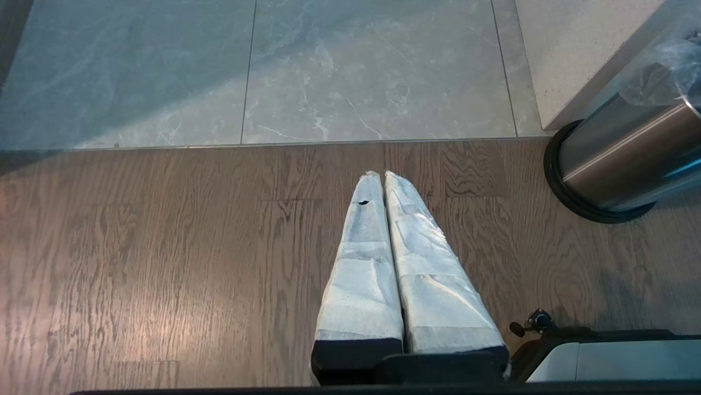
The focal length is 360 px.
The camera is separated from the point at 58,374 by 65.9 cm.
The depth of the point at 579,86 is 64.3 cm.
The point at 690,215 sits 71.8 cm from the camera.
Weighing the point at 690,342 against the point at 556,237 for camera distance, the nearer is the point at 690,342.
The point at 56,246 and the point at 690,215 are 130.8 cm apart.
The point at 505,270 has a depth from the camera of 69.4 cm.
